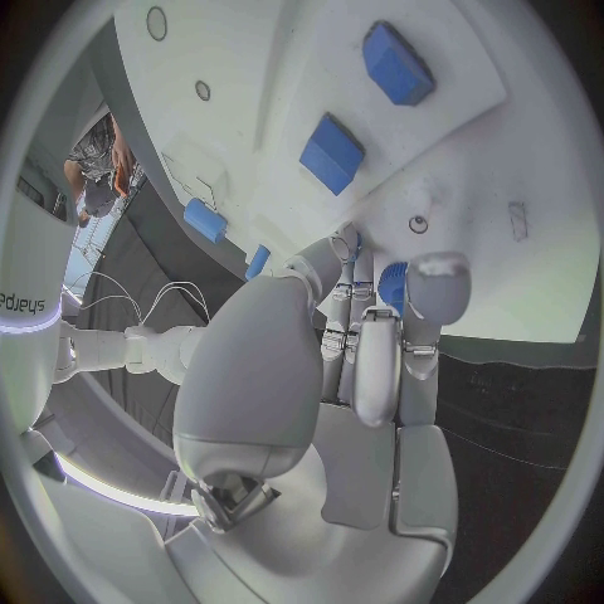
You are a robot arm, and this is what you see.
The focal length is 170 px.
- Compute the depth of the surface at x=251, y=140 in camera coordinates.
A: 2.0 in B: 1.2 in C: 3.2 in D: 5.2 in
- C
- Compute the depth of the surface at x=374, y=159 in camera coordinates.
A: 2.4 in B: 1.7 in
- A
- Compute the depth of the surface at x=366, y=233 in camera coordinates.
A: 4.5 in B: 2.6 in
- A
